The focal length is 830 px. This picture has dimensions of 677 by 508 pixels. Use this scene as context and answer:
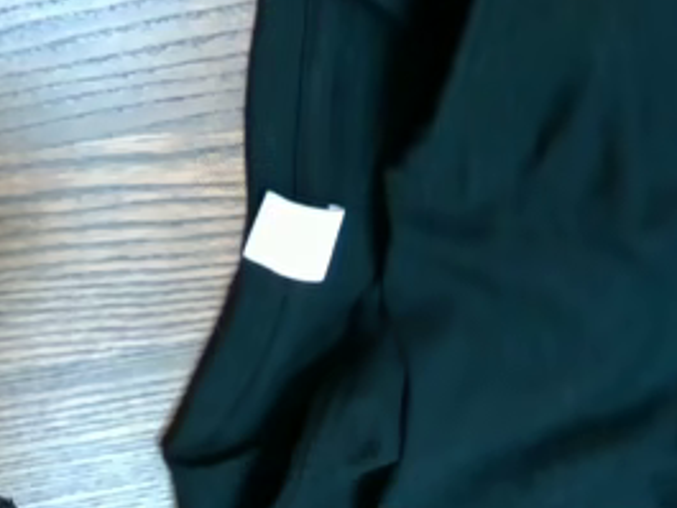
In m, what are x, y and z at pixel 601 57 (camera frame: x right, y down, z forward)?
(0.094, -0.072, 0.324)

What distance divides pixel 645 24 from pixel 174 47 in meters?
0.181

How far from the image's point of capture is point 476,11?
10.45 inches

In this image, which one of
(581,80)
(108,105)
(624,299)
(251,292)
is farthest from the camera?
(624,299)

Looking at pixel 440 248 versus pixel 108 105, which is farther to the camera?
pixel 440 248

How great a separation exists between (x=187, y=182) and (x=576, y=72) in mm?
148

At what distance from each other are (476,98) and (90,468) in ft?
0.603

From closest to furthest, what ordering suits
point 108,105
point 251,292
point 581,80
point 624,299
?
point 108,105
point 251,292
point 581,80
point 624,299

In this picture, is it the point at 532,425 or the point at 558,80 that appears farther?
the point at 532,425

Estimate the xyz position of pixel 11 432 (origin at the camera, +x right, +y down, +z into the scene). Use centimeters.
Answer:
(-10.9, 6.0, 26.4)

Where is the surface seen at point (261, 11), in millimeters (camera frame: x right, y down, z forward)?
(-25, -78, 265)

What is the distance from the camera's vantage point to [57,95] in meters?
0.243

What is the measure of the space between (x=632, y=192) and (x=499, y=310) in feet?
0.239

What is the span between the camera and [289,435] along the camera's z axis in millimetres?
307

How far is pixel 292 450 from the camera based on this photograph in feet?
1.002

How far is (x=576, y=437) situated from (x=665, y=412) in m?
0.044

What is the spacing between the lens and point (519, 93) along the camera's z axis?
305 mm

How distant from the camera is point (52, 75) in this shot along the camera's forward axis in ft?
0.790

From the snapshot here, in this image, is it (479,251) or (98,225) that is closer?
(98,225)

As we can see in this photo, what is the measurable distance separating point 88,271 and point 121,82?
62mm

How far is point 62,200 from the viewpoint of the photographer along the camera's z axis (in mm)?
252

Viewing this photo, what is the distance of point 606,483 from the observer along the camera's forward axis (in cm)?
36.9

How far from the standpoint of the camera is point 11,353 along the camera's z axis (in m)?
0.257
